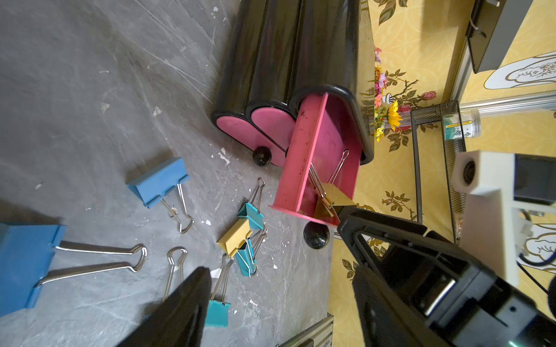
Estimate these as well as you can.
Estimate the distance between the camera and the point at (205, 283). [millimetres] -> 100
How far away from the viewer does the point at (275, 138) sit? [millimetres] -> 265
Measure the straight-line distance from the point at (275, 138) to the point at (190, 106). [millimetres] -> 112
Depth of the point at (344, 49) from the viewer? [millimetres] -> 186
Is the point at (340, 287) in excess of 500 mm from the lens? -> Yep.
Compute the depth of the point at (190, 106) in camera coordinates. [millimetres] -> 238
